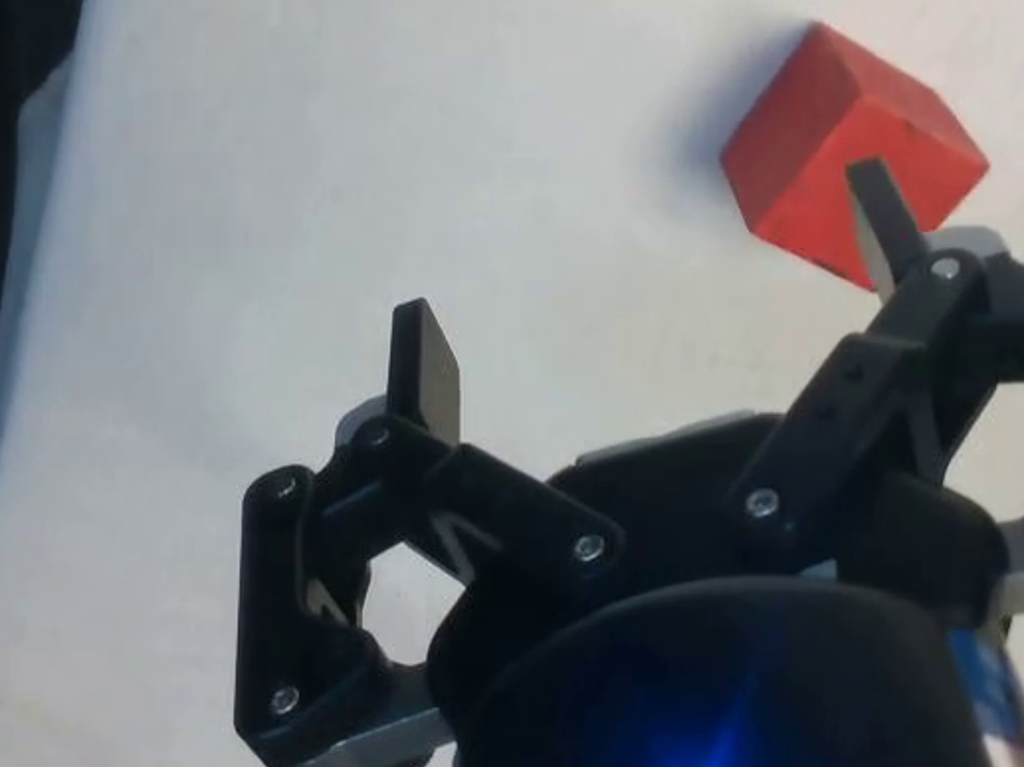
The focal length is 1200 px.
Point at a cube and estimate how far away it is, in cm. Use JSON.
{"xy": [838, 129], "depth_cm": 33.1}
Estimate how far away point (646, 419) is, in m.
0.459
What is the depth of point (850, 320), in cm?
43.5
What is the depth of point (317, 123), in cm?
37.4
